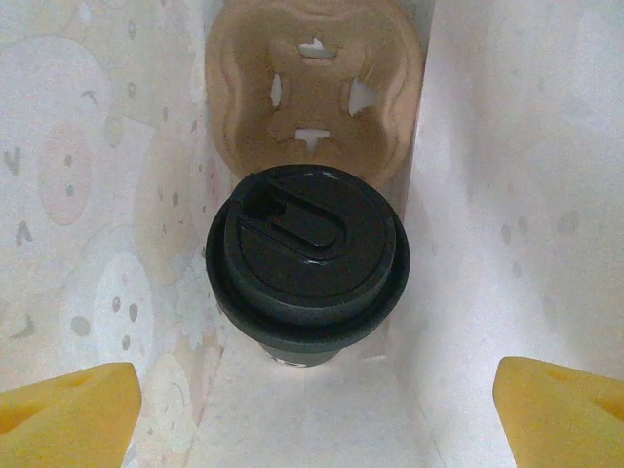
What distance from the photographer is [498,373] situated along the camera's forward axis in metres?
0.093

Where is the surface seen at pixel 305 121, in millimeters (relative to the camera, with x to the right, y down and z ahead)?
(-5, -70, 234)

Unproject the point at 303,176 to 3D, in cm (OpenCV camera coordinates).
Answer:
(-0.4, -2.5, 16.5)

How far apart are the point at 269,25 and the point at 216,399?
0.675 feet

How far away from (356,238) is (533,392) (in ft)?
0.286

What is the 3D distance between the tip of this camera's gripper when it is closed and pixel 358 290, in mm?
56

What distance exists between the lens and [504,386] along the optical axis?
9.1 cm

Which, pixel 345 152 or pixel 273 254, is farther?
pixel 345 152

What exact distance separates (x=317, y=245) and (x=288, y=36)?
11.8 cm

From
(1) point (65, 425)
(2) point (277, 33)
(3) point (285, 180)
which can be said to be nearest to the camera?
(1) point (65, 425)

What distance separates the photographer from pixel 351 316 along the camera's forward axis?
0.486ft

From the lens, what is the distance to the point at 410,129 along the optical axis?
20.7 centimetres

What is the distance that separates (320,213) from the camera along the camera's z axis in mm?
160

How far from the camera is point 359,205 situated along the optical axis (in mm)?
163

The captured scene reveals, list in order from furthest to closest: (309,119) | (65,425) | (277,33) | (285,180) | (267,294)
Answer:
1. (309,119)
2. (277,33)
3. (285,180)
4. (267,294)
5. (65,425)

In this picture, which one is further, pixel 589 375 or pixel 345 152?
pixel 345 152

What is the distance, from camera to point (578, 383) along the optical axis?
0.245ft

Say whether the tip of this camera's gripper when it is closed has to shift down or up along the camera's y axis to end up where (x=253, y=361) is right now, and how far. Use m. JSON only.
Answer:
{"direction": "down", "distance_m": 0.048}

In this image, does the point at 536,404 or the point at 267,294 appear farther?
the point at 267,294

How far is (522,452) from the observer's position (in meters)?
0.084

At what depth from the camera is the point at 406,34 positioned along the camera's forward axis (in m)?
0.184

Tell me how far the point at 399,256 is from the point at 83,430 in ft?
0.408

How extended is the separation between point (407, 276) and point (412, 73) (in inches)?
4.10

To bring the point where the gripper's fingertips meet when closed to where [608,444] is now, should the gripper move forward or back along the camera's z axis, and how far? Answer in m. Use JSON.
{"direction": "back", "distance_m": 0.033}

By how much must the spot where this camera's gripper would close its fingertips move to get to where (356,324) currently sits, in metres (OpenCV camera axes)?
(0.016, 0.000, 0.056)

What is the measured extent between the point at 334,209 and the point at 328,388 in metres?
0.132

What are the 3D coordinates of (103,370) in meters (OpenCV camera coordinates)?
(-0.047, 0.030, 0.084)
